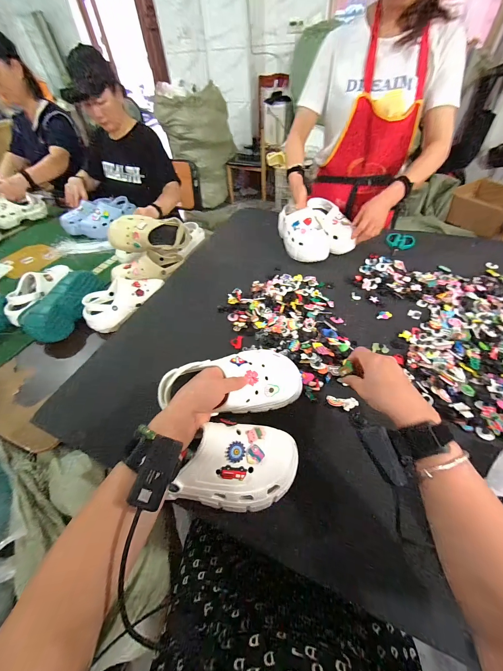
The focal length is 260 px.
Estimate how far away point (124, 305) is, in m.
0.737
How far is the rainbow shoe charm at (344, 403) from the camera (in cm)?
47.9
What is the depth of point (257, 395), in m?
0.400
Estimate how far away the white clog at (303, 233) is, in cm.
81.3
